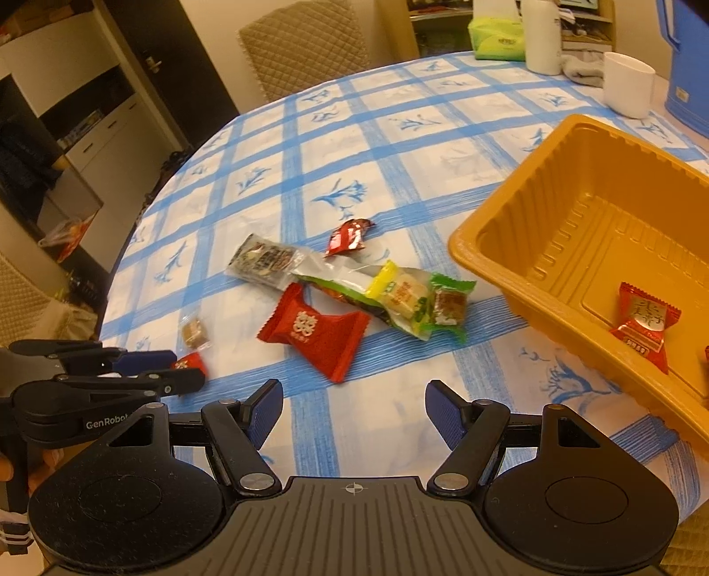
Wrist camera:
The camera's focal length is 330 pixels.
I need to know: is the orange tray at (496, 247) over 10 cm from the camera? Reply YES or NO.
YES.
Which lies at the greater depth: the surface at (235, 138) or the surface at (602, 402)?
The surface at (235, 138).
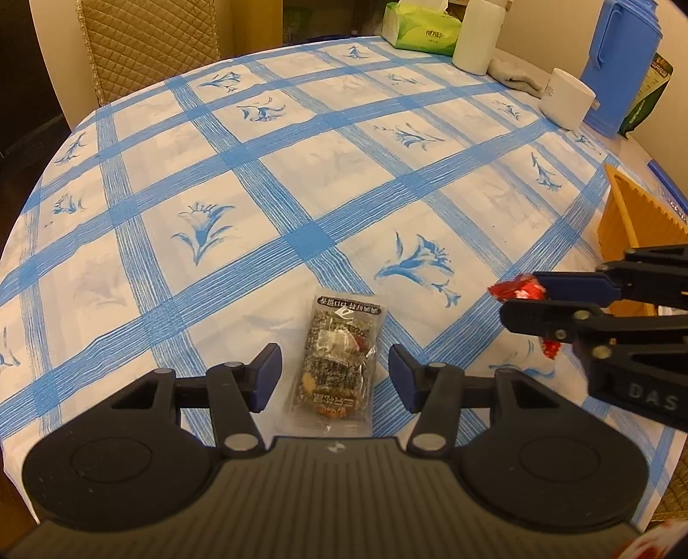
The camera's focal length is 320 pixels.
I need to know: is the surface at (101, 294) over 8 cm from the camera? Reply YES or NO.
YES.
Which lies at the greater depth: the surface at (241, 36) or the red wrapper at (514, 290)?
The surface at (241, 36).
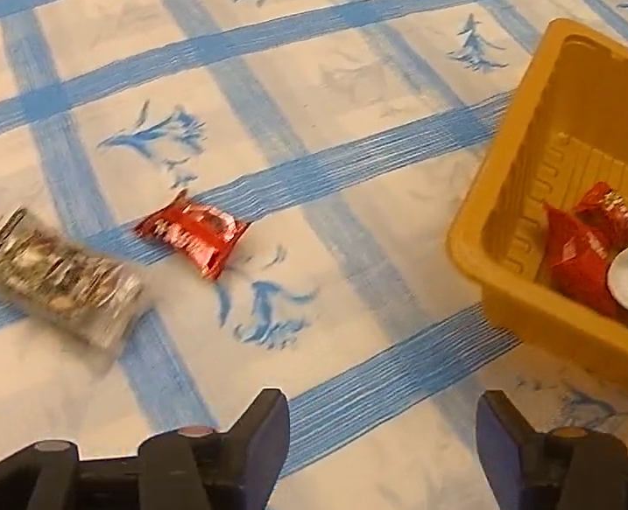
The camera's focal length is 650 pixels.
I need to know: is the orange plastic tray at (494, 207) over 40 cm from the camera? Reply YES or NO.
NO.
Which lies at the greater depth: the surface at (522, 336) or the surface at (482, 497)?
The surface at (522, 336).
